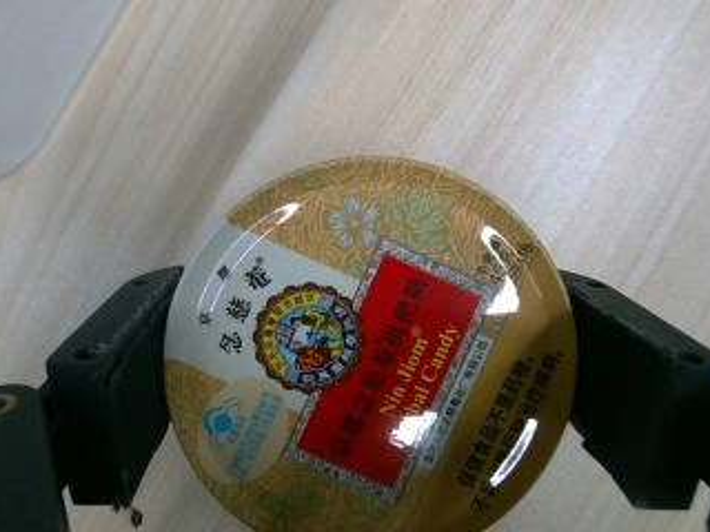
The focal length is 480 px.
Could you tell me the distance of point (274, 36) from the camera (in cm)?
12.1

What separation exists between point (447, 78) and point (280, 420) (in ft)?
0.312

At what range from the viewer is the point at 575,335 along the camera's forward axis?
0.267ft

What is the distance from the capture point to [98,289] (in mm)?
120

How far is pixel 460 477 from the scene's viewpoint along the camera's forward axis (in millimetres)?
80

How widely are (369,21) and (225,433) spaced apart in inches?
4.12

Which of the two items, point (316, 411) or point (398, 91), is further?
point (398, 91)

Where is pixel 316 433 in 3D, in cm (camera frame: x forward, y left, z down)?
(7.8, 0.7, 2.7)

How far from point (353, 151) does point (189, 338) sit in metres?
0.069

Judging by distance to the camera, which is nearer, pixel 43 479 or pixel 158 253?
pixel 43 479

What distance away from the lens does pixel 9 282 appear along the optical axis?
11.8 centimetres

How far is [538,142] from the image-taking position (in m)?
0.129

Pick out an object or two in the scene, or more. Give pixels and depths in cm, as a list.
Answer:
- round candy tin (369,349): 7.8 cm
- pale wooden table (646,134): 13.2 cm

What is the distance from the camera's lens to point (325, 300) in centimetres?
7.7

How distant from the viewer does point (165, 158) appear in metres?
0.120

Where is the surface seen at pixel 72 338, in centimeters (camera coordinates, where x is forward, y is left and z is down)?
(6.8, 4.2, 1.1)

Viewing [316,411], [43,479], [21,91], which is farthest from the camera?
[21,91]
